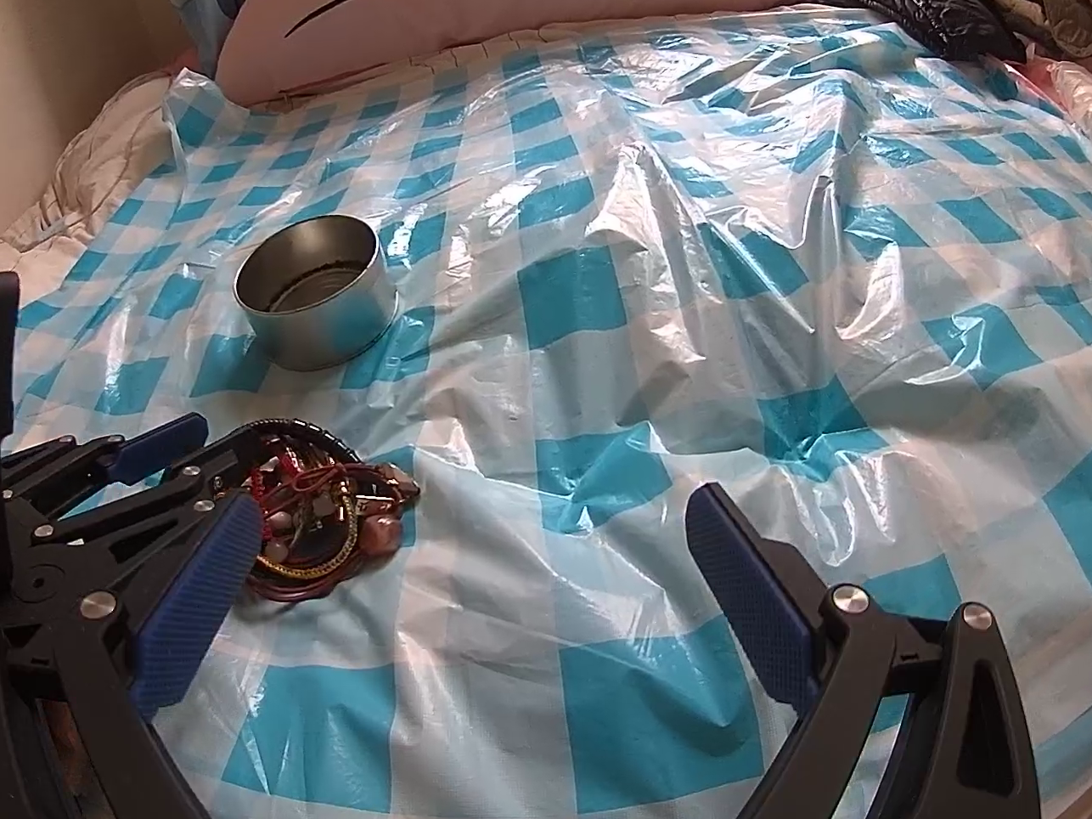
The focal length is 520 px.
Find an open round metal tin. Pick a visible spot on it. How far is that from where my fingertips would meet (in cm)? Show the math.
Where the fingertips would meet: pixel (477, 493), depth ≈ 12.9 cm
Open round metal tin: pixel (318, 332), depth ≈ 29.4 cm
Forward = object depth - fingertip depth = 29.4 - 12.9 = 16.5 cm
Right of the fingertips ≈ -9.1 cm
Down from the fingertips ≈ -4.6 cm
Straight-line distance = √(forward² + right² + down²) = √(16.5² + (-9.1)² + (-4.6)²) = 19.4 cm
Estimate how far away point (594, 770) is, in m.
0.111
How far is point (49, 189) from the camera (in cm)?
67.7
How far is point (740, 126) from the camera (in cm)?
42.4
